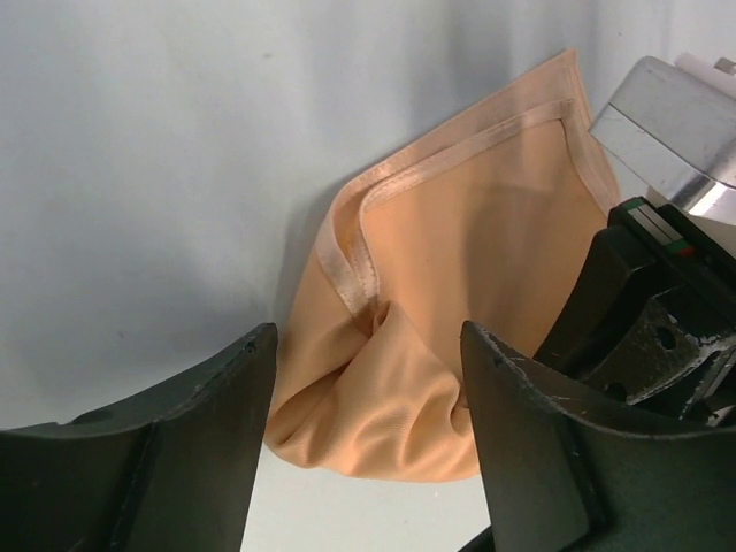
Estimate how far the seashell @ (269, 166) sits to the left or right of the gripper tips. I don't see a seashell.
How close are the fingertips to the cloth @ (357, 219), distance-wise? Looks like 4.3 cm.
